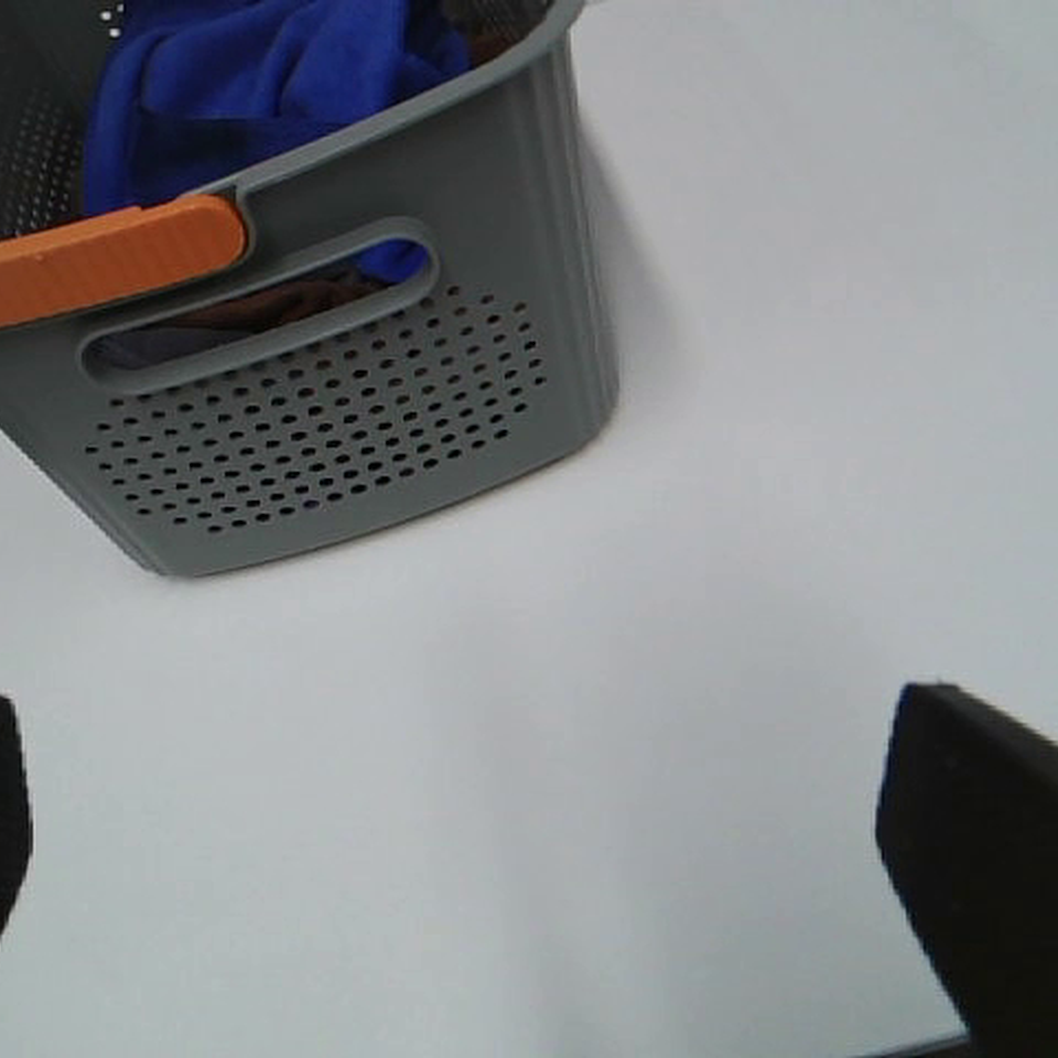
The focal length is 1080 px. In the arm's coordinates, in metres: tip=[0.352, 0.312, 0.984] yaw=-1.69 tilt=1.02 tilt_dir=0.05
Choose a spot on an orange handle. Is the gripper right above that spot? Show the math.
Orange handle: pixel (20, 270)
Going straight down, the gripper lands: below the image
Offset right in the image ≈ -0.148 m
Offset up in the image ≈ 0.193 m
Image right, in the arm's axes = (cos(yaw), sin(yaw)) = (cos(-1.69), sin(-1.69)) = (-0.119, -0.993)
Image up, in the arm's axes = (-sin(yaw), cos(yaw)) = (0.993, -0.119)
Move = offset right × image right + offset up × image up = -0.148 × (-0.119, -0.993) + 0.193 × (0.993, -0.119) = (0.209, 0.124) m
New position = tip + move = (0.352, 0.312) + (0.209, 0.124) = (0.561, 0.436) m
Length of the move = √(0.209² + 0.124²) = 0.243 m
Lined up (within 0.02 m)? 0.243 ≥ 0.02, so no
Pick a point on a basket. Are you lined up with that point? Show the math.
Basket: pixel (351, 422)
Going straight down, the gripper lands: below the image
Offset right in the image ≈ -0.084 m
Offset up in the image ≈ 0.213 m
Image right, in the arm's axes = (cos(yaw), sin(yaw)) = (cos(-1.69), sin(-1.69)) = (-0.119, -0.993)
Image up, in the arm's axes = (-sin(yaw), cos(yaw)) = (0.993, -0.119)
Move = offset right × image right + offset up × image up = -0.084 × (-0.119, -0.993) + 0.213 × (0.993, -0.119) = (0.222, 0.058) m
New position = tip + move = (0.352, 0.312) + (0.222, 0.058) = (0.574, 0.370) m
Length of the move = √(0.222² + 0.058²) = 0.229 m
Lined up (within 0.02 m)? 0.229 ≥ 0.02, so no
